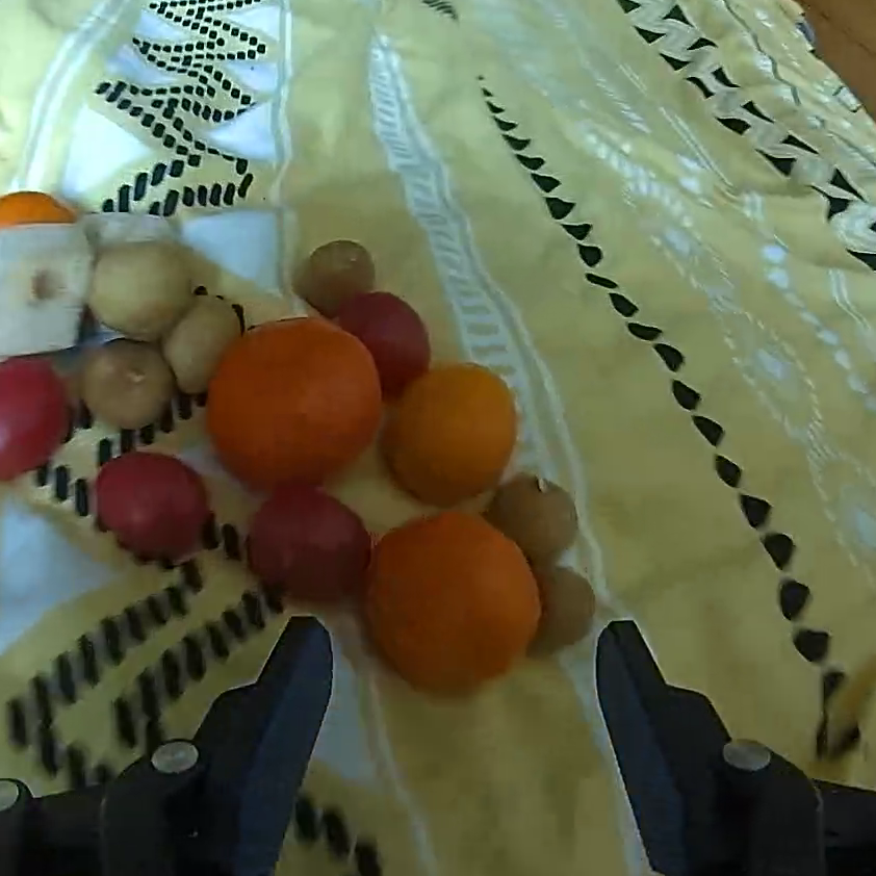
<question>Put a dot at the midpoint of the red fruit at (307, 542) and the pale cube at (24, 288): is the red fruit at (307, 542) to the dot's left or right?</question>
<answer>right</answer>
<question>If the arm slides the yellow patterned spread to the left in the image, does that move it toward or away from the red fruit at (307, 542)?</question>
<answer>toward</answer>
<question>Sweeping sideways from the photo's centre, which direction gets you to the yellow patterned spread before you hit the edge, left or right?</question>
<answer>right</answer>
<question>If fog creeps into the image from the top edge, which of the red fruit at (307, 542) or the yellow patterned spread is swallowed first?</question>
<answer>the yellow patterned spread</answer>
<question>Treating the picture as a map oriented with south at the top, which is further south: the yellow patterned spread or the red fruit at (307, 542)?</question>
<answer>the yellow patterned spread</answer>
